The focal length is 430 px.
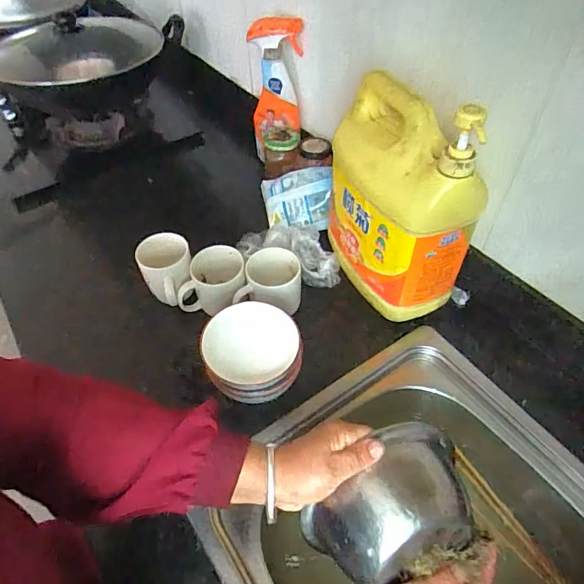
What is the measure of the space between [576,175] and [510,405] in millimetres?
279

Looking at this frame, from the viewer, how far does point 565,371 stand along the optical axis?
1.797ft

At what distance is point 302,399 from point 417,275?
211 mm

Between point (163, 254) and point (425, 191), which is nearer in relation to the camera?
point (425, 191)

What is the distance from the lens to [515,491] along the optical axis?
556 mm

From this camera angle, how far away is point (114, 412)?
0.355m

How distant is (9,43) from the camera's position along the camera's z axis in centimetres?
90.9

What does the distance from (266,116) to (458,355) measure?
1.762 feet

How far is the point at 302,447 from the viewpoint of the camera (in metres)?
0.371

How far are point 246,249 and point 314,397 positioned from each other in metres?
0.262

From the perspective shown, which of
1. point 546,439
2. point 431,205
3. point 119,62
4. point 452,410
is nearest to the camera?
point 431,205

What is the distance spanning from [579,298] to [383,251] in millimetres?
242

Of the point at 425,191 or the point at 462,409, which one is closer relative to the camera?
the point at 425,191

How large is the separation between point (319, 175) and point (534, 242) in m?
0.341

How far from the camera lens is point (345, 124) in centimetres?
57.2

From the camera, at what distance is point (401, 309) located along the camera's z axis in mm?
584

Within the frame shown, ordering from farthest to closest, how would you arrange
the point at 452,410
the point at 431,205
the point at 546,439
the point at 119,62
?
1. the point at 119,62
2. the point at 452,410
3. the point at 546,439
4. the point at 431,205

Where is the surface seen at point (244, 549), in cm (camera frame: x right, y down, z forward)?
(-5.0, 27.2, 45.8)

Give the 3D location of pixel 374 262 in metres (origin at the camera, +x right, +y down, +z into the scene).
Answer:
(0.109, -0.038, 0.568)

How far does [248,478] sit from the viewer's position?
1.198 ft

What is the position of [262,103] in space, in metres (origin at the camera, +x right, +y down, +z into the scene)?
(-0.052, -0.339, 0.778)

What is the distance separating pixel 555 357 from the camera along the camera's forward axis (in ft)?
1.819

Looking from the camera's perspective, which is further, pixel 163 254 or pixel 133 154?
pixel 133 154
